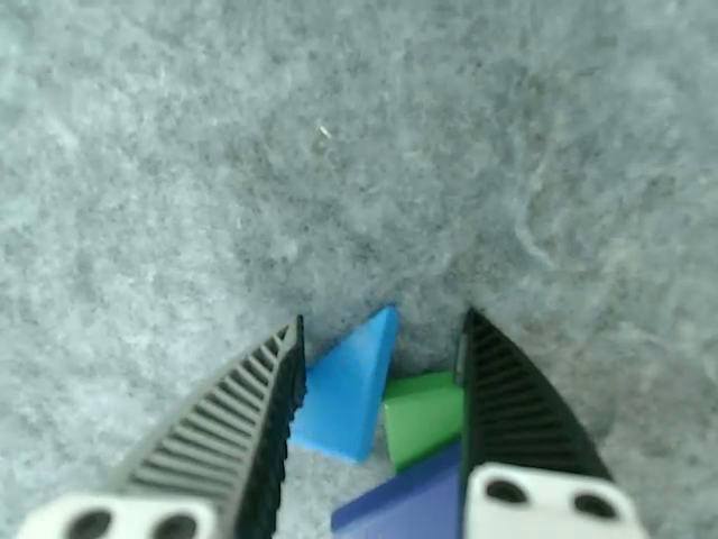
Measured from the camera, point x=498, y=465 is 2.9 inches away.
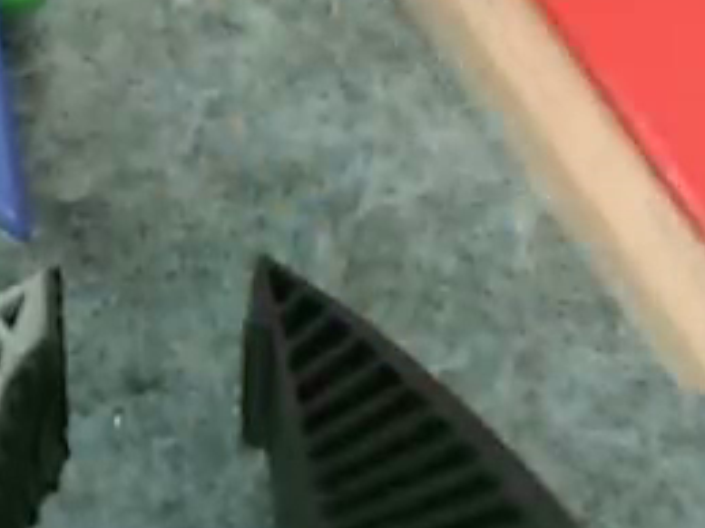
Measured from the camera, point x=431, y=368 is 5.8 inches away.
